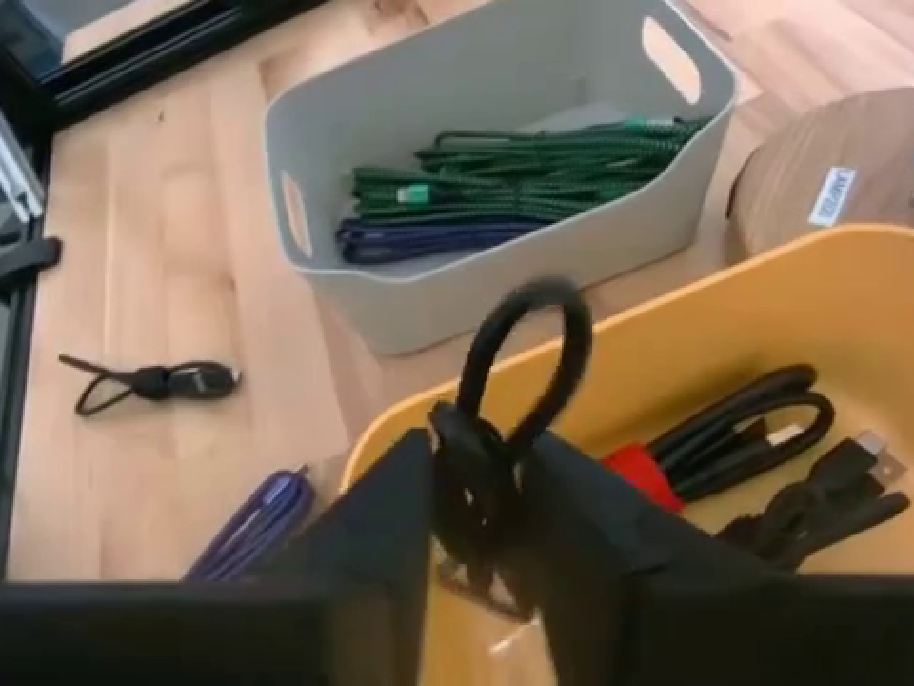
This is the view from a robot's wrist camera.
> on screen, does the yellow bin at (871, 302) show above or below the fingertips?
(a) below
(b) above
b
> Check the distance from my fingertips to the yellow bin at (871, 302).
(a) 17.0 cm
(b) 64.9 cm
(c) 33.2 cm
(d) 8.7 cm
a
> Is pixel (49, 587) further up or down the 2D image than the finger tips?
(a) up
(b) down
b
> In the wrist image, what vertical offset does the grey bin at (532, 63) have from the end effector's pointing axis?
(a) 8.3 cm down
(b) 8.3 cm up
b
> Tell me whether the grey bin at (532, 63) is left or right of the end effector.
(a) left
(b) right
b
